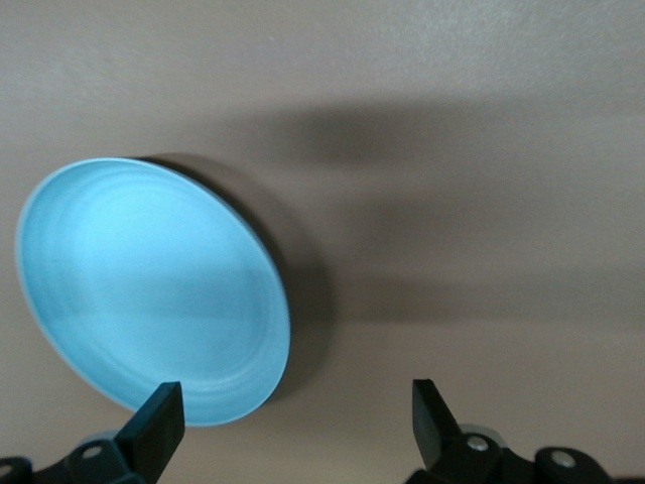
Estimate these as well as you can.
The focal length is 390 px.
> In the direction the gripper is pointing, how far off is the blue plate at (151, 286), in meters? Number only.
0.120
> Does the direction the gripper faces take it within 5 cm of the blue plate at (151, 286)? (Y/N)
N
